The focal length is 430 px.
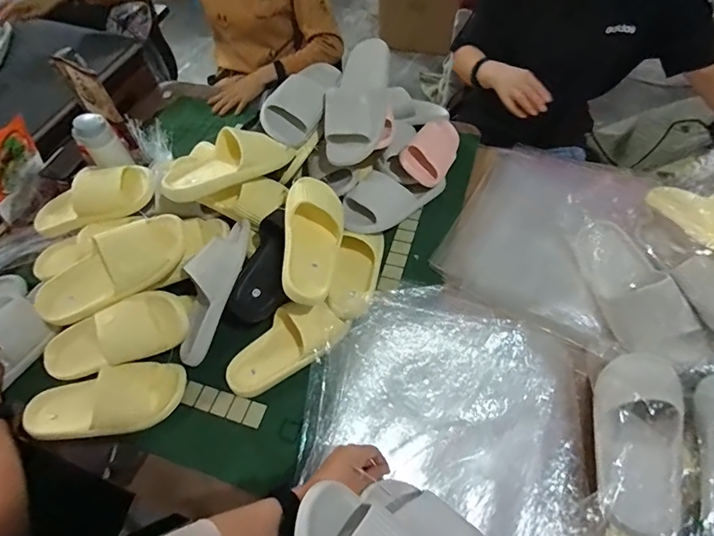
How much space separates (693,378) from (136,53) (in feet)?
4.553

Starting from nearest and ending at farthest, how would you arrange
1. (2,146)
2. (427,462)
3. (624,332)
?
(427,462)
(624,332)
(2,146)

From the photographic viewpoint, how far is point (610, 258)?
734mm

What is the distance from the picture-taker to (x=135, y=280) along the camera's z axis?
0.710 m

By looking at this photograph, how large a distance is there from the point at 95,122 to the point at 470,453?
2.884 feet

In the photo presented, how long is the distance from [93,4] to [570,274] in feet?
4.852

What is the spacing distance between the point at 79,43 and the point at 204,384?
42.42 inches

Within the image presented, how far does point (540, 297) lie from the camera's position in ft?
2.521

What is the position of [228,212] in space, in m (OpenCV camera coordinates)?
(-0.234, -0.101, 0.777)

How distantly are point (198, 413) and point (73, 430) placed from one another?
18.9 cm

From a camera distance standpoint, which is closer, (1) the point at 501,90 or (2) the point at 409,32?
(1) the point at 501,90

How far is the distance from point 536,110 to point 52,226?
3.115ft

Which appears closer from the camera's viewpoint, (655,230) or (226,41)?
(655,230)

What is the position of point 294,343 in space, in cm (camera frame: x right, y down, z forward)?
(-10.8, 12.9, 73.5)

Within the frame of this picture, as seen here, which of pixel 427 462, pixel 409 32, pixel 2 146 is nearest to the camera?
pixel 427 462

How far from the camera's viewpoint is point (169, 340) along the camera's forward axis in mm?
714

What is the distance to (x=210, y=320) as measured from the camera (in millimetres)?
710

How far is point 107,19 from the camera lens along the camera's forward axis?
135.6cm

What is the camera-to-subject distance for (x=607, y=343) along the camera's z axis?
70.6 cm

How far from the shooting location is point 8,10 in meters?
1.095

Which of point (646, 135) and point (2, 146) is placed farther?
point (646, 135)

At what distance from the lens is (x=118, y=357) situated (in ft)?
2.251

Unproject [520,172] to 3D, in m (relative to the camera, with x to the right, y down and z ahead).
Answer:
(0.343, -0.199, 0.896)
